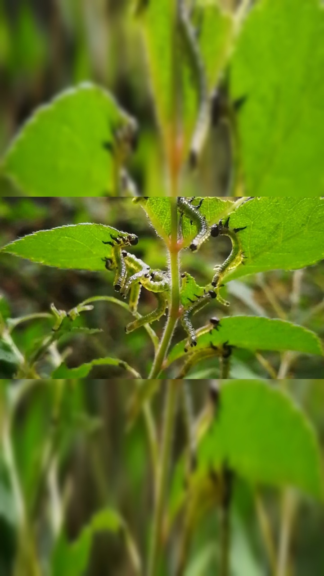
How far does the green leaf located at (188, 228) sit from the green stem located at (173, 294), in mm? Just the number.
14
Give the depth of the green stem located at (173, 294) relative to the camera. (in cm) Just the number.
15.1
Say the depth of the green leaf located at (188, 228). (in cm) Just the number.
14.7
